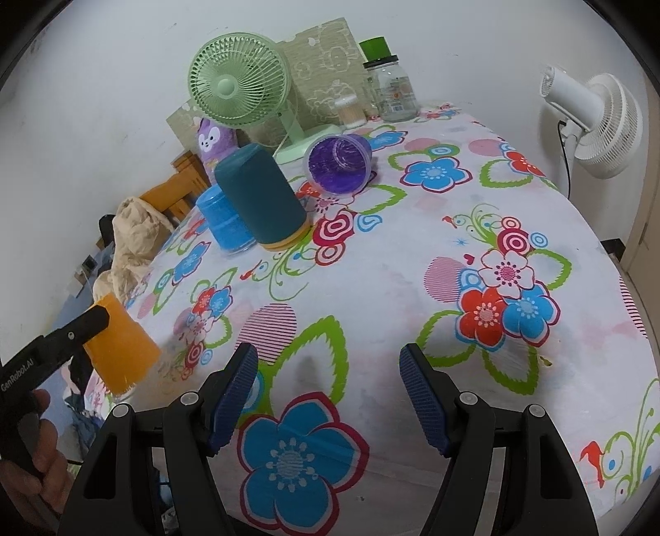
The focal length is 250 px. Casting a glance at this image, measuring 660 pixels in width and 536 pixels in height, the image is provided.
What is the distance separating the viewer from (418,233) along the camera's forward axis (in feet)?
0.653

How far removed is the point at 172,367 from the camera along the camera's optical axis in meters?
0.219

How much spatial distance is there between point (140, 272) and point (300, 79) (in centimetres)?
76.1

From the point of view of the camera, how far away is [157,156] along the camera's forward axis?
668mm

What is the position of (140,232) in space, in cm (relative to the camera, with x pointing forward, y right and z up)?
(70.2, -65.4, 17.5)

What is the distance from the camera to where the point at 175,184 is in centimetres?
71.0

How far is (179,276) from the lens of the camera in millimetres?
356

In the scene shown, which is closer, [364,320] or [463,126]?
[364,320]

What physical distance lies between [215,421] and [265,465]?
8.7cm

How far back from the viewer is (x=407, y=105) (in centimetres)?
39.5

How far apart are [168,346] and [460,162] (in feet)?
1.328

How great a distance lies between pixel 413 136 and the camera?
13.73 inches

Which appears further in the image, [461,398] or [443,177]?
[443,177]

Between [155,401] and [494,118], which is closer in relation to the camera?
[155,401]

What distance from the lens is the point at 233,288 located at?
25.9cm

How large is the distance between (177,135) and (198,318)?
71.5 cm

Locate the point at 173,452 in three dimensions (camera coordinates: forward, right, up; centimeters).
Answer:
(4.8, -4.1, -4.6)
